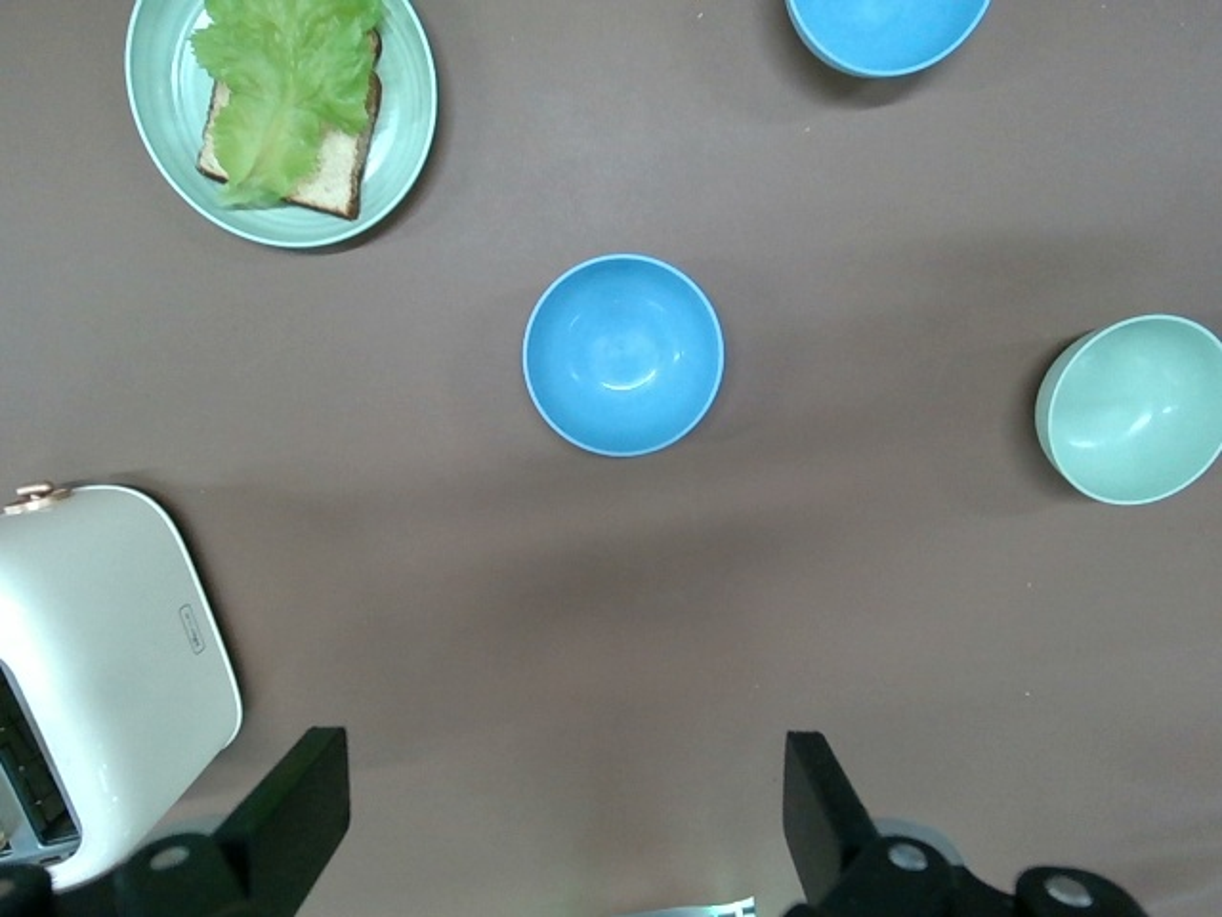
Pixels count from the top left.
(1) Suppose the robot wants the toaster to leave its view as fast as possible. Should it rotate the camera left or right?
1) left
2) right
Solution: 2
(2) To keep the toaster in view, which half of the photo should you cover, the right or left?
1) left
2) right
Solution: 2
